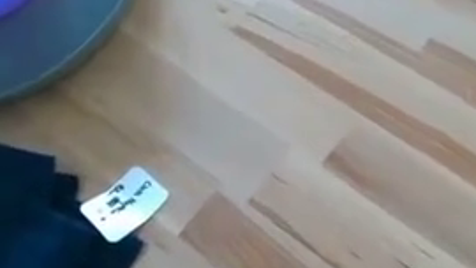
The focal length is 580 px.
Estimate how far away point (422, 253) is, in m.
0.340
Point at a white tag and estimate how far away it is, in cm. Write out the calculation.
Position in the image: (120, 205)
Edge pixels: (94, 226), (158, 181)
Span in pixels = √((158 - 94)² + (226 - 181)²) = 78 px
Real span ≈ 5.0 cm
Distance = focal length · real span / span in pixels = 580 · 5.0 / 78 = 37.2 cm
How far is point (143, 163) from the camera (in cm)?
38.5
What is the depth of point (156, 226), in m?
0.370
